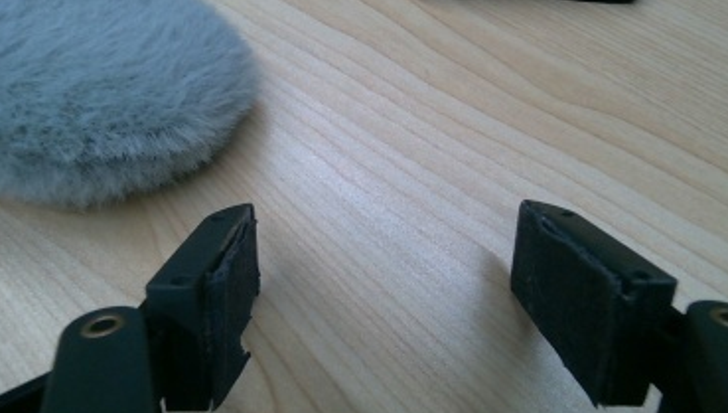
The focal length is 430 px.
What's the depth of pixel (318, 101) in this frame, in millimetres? 136 millimetres
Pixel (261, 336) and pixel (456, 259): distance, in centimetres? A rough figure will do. 5 centimetres
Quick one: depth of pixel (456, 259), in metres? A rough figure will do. 0.11 metres
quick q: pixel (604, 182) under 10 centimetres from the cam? No
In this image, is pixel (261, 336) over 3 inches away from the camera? Yes
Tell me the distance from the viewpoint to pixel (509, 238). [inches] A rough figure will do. 5 inches
